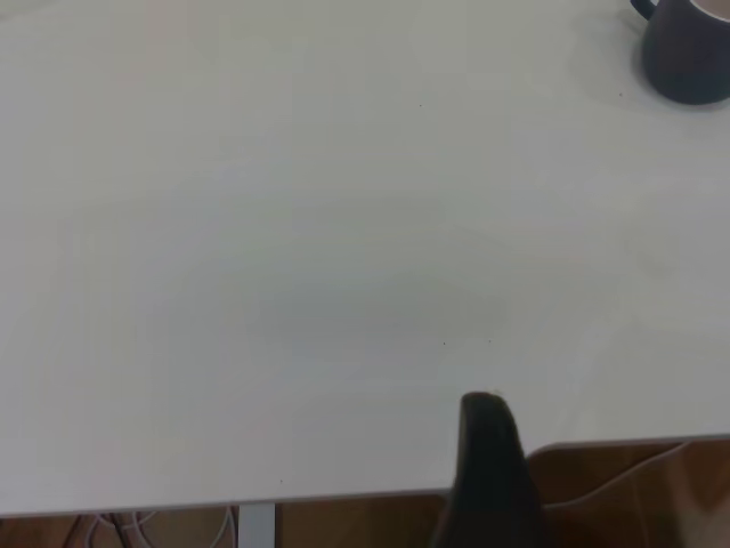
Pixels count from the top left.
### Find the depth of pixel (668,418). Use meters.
0.466

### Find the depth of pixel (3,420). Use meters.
0.474

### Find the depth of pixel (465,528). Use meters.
0.083

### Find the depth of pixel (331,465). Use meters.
0.458

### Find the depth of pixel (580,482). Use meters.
1.517

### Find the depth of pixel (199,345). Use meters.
0.495

